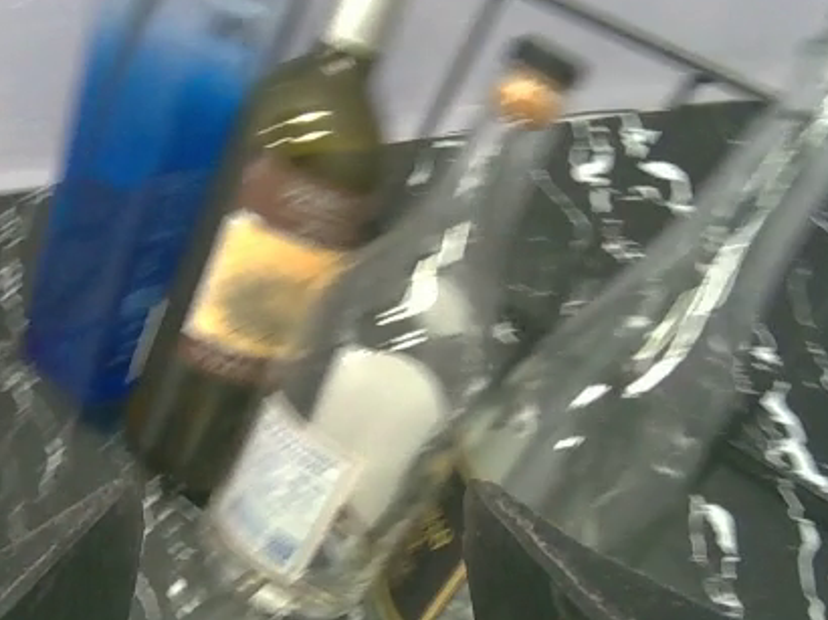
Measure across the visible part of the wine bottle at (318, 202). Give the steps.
Physical size ≈ 6.5 cm
Endpoints: (229, 165), (369, 224)
Apparent size = sqrt((369 - 229)^2 + (224 - 165)^2) = 152 px
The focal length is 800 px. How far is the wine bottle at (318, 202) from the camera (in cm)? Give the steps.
Depth = focal length * physical size / apparent size = 800 * 6.5 / 152 = 34.2 cm
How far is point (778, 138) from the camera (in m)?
0.255
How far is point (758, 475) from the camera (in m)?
0.428
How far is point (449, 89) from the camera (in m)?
0.516
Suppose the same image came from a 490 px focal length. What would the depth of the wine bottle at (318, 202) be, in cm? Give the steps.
Depth = focal length * physical size / apparent size = 490 * 6.5 / 152 = 21.0 cm
